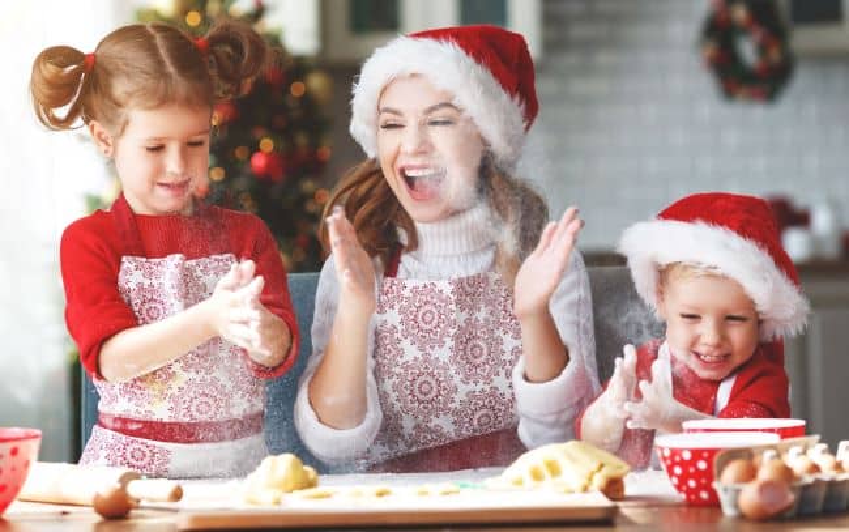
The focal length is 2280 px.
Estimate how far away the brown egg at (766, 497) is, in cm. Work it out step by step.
Opposite edges: (737, 500), (795, 500)
Actual size ~ 6.7 cm
Size in the image = 795 - 737 = 58 px
Depth = focal length * actual size / size in the image = 2280 * 6.7 / 58 = 263.4 cm
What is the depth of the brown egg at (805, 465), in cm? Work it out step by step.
Opposite edges: (790, 466), (818, 466)
Actual size ~ 3.3 cm
Size in the image = 818 - 790 = 28 px
Depth = focal length * actual size / size in the image = 2280 * 3.3 / 28 = 268.7 cm
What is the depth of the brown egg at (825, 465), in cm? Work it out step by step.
Opposite edges: (813, 462), (838, 462)
Actual size ~ 3.0 cm
Size in the image = 838 - 813 = 25 px
Depth = focal length * actual size / size in the image = 2280 * 3.0 / 25 = 273.6 cm
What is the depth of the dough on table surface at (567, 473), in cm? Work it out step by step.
Opposite edges: (488, 483), (623, 497)
Actual size ~ 16.9 cm
Size in the image = sqrt((623 - 488)**2 + (497 - 483)**2) = 136 px
Depth = focal length * actual size / size in the image = 2280 * 16.9 / 136 = 283.3 cm
